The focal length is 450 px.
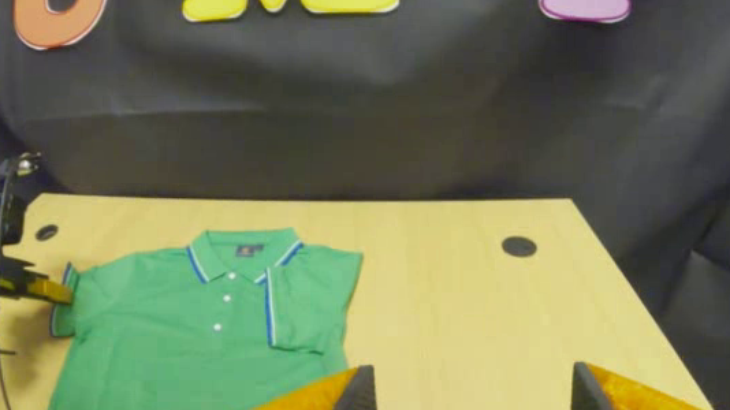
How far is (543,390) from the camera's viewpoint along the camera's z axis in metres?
0.40

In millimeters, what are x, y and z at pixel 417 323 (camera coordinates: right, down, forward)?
(59, 163, 512)

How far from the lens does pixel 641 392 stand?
0.335ft

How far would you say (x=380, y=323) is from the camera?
51.8 centimetres

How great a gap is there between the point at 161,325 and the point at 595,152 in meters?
0.75

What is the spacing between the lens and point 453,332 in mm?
493

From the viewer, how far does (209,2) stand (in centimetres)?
61.0

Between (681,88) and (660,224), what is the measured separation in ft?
1.10

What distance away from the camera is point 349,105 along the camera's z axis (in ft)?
2.26

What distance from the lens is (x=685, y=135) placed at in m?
0.64

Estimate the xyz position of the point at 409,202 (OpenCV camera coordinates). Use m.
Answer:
(0.079, -0.004, 0.784)

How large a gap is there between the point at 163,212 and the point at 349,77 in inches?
17.57

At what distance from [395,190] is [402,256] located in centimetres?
18.1

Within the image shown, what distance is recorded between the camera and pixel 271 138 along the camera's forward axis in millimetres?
731

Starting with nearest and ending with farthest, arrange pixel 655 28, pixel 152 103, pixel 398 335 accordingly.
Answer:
pixel 398 335 < pixel 655 28 < pixel 152 103

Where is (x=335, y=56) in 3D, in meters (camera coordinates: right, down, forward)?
(-0.054, -0.257, 0.645)

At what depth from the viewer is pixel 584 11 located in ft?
1.82

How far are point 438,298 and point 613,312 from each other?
0.760ft

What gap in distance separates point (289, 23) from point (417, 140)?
0.992 feet

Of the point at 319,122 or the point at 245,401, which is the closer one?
the point at 245,401

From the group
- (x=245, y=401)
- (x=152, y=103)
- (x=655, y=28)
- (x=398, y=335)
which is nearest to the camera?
(x=245, y=401)

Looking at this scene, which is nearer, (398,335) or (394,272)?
(398,335)

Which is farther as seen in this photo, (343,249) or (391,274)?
(343,249)
